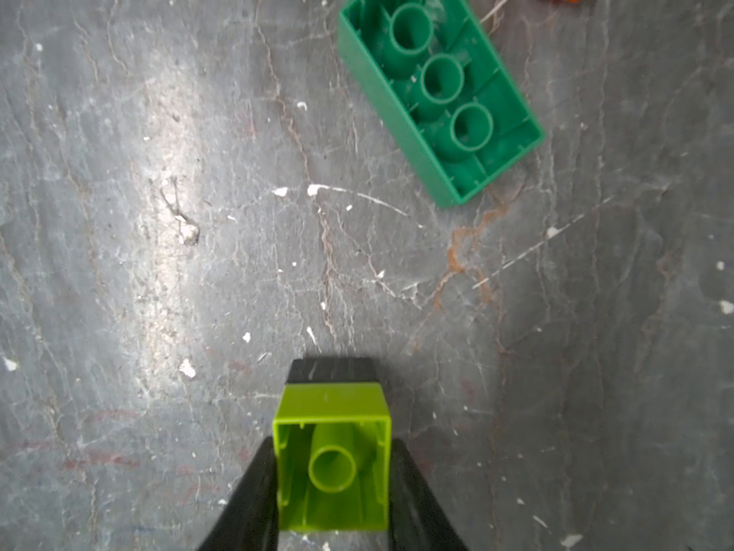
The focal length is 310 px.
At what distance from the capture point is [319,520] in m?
0.09

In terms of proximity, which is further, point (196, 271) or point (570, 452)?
point (570, 452)

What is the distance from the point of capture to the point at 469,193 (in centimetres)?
9.7

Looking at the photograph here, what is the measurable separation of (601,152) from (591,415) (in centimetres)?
9.8

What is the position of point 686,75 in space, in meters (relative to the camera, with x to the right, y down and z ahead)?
(0.115, -0.067, 0.124)

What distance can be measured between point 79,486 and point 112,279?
0.09 meters

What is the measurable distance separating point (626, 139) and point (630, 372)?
0.281 ft

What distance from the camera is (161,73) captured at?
0.10 meters

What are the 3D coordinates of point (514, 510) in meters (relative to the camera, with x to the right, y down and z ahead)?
(0.063, 0.094, 0.139)

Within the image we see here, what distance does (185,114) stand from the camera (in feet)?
0.35

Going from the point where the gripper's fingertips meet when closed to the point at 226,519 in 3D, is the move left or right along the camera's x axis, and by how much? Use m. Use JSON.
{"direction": "left", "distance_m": 0.021}

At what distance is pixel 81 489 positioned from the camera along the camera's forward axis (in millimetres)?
118

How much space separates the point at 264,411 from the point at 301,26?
0.14 m

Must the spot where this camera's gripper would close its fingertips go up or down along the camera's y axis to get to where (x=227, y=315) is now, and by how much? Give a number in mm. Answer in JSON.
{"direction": "up", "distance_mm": 36}

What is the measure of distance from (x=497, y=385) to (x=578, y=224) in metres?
0.07

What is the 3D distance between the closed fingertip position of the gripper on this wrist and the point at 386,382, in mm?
37

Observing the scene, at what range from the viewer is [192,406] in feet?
0.39

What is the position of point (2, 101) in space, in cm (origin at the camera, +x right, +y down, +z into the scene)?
(-13.0, -5.8, 9.8)

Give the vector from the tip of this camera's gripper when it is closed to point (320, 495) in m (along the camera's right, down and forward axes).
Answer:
(-0.006, 0.010, -0.005)

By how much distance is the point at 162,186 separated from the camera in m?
0.11

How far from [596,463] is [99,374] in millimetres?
208

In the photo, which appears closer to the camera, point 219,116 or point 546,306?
point 219,116

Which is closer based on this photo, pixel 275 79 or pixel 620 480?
pixel 275 79

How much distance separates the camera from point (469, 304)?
12.6 cm

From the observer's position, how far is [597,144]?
0.12 meters
